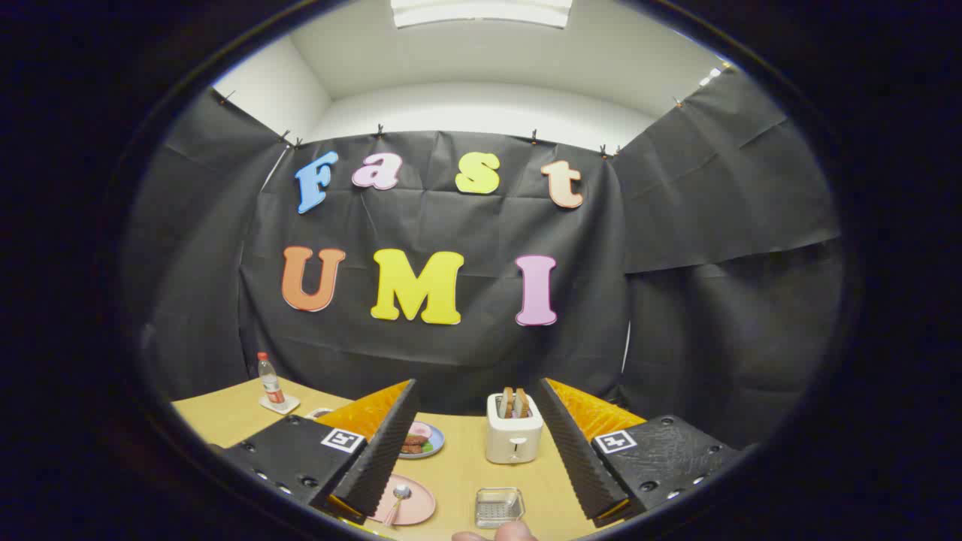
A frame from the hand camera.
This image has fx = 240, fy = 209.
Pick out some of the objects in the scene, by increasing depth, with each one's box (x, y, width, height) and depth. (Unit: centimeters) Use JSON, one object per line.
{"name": "white toaster", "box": [486, 393, 57, 71], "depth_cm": 39.6}
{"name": "bread slice", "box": [516, 388, 15, 30], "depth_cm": 49.6}
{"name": "orange letter", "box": [282, 246, 63, 66], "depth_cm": 81.4}
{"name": "yellow letter", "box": [371, 249, 93, 76], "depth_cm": 89.8}
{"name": "blue letter", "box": [295, 151, 43, 63], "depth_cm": 90.1}
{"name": "pink letter", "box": [516, 255, 41, 71], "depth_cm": 90.3}
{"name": "pink letter", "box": [352, 153, 50, 37], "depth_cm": 95.2}
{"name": "yellow letter", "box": [455, 152, 45, 42], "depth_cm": 102.2}
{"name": "orange letter", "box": [541, 161, 42, 47], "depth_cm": 107.4}

